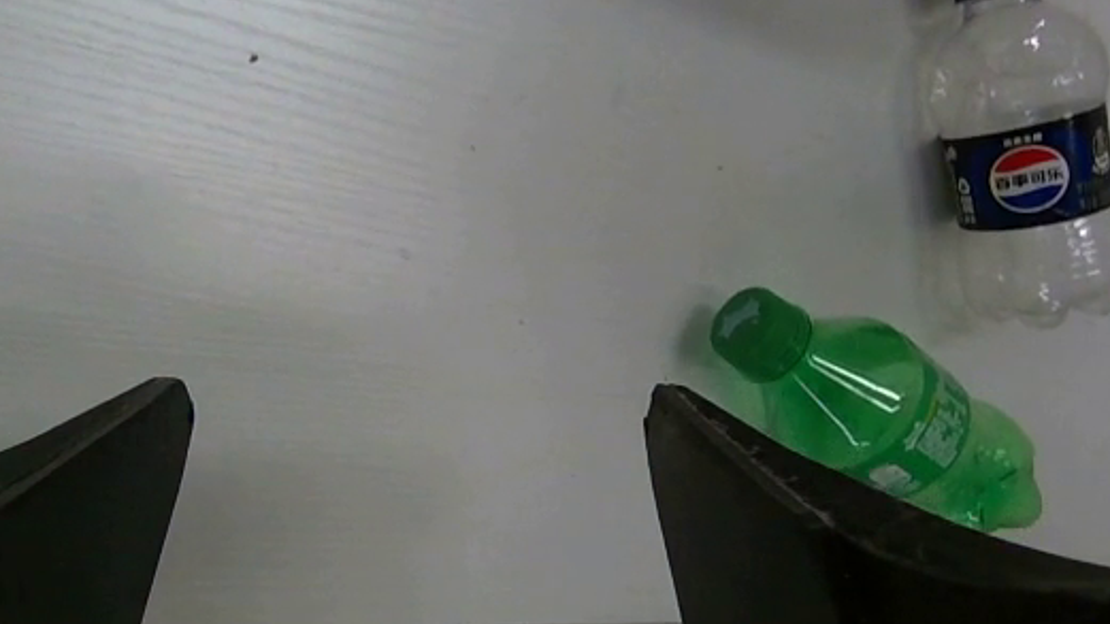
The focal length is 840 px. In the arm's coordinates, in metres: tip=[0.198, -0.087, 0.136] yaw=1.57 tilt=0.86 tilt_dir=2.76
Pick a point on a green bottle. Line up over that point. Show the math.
Green bottle: pixel (859, 403)
Going straight down, the gripper lands at: (267, 319)
Error right in the picture ≈ 0.200 m
Error up in the picture ≈ -0.034 m
Picture right, in the arm's axes = (cos(yaw), sin(yaw)) = (cos(1.57), sin(1.57)) = (0.001, 1.000)
Picture up, in the arm's axes = (-sin(yaw), cos(yaw)) = (-1.000, 0.001)
Move = error right × picture right + error up × picture up = 0.200 × (0.001, 1.000) + (-0.034) × (-1.000, 0.001) = (0.034, 0.200) m
New position = tip + move = (0.198, -0.087) + (0.034, 0.200) = (0.232, 0.113) m
Distance to move = √(0.034² + 0.200²) = 0.203 m
Already lined up (within 0.02 m)? 0.203 ≥ 0.02, so no
